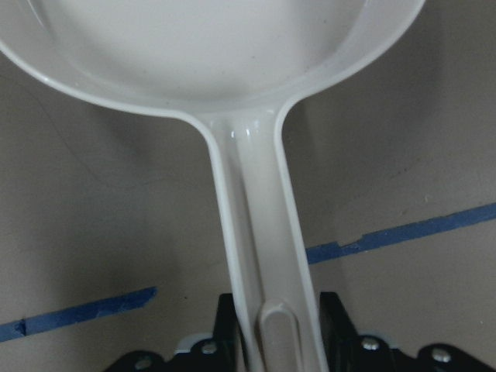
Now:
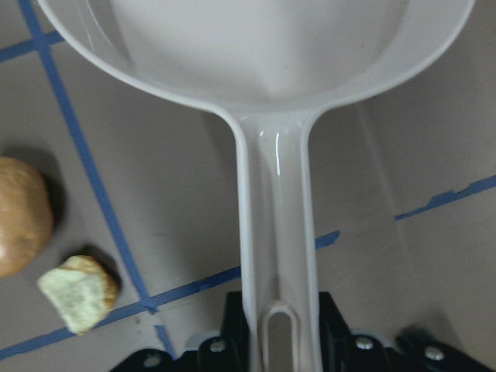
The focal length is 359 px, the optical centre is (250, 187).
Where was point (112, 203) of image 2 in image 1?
out of view
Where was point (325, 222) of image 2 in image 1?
[186, 257]
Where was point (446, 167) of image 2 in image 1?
[368, 190]
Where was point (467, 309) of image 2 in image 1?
out of view
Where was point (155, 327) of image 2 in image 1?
out of view
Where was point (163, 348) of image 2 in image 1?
out of view
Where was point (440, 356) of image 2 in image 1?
on the gripper
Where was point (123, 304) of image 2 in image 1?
out of view
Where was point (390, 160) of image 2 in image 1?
hidden
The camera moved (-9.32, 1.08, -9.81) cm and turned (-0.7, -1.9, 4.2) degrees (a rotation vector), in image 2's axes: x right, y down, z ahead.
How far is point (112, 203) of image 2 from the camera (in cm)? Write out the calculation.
Match in image 1: out of view, so can't triangulate
Depth: about 29.9 cm
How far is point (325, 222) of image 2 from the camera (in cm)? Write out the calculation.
Match in image 1: (186, 257)
Lens distortion: small
With the camera's turn undone = (186, 257) rotated by (0.7, 1.9, -4.2) degrees = (203, 256)
Shift in x = 203 - 325 = -122 px
Pixels from centre = 203 - 250 = -47 px
Depth = (focal length * move right - pixels from centre * move ahead) / shift = (359 * (-9.32) - (-47) * (-9.81)) / (-122) = (-3345.88 - 461.07) / (-122) = -3806.95 / (-122) = 31.2 cm
